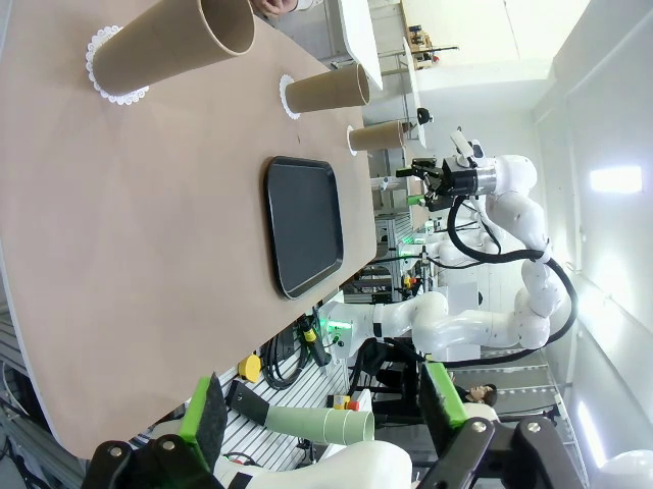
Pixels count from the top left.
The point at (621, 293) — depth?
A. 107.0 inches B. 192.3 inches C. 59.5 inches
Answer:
A.
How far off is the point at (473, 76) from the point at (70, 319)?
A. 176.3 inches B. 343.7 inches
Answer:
A.
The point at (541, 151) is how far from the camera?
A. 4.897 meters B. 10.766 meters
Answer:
A.
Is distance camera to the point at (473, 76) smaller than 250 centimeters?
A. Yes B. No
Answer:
B.
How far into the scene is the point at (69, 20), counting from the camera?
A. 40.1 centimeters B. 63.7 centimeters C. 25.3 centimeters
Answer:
C.
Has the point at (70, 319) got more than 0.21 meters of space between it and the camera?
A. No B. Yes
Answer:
B.
